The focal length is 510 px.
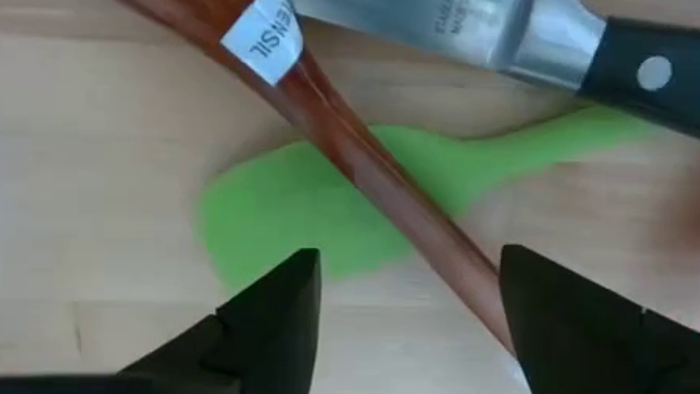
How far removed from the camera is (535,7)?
85mm

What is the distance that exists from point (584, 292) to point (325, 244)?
0.061m

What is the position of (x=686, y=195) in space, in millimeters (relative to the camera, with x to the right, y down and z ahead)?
(86, 0, 128)

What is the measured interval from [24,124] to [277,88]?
6.1cm

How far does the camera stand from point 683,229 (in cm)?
13.3

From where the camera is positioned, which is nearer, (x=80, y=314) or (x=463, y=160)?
(x=463, y=160)

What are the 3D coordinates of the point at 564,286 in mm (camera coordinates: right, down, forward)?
(35, 15, 83)

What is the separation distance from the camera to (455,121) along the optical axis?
0.114 metres

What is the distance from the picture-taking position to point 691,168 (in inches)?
4.87

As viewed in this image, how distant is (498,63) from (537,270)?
0.124 ft

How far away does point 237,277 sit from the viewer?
0.128 meters

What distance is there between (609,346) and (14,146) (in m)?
0.121

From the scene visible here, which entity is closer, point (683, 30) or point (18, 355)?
point (683, 30)

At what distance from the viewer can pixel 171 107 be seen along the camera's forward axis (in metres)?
0.110

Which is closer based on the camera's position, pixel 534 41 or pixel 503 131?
pixel 534 41

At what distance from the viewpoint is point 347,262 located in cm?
12.7

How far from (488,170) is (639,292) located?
65mm

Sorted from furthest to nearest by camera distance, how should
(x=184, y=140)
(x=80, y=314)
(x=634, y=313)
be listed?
1. (x=80, y=314)
2. (x=184, y=140)
3. (x=634, y=313)

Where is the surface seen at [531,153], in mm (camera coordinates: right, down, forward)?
(42, -10, 115)

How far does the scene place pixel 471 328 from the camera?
0.146 m

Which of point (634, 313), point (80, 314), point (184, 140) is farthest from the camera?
point (80, 314)

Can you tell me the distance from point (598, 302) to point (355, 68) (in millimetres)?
65

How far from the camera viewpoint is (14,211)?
120mm
